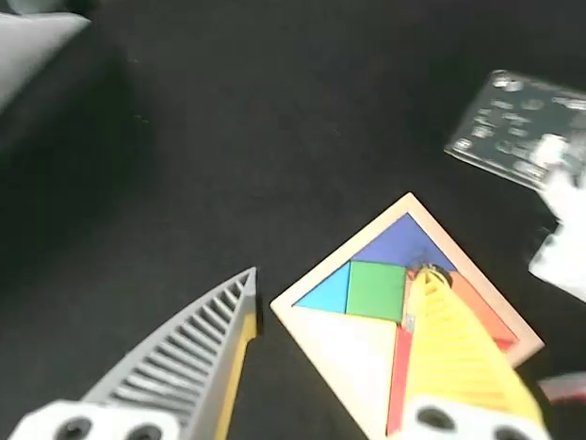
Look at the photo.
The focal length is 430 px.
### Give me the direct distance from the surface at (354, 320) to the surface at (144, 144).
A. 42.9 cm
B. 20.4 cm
B

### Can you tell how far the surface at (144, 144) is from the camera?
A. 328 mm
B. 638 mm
A

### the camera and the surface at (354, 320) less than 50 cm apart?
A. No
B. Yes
B

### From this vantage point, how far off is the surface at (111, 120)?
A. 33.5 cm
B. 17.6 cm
A

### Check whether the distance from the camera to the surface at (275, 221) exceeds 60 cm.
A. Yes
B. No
B

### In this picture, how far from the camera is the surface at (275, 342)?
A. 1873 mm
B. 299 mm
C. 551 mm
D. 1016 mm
B

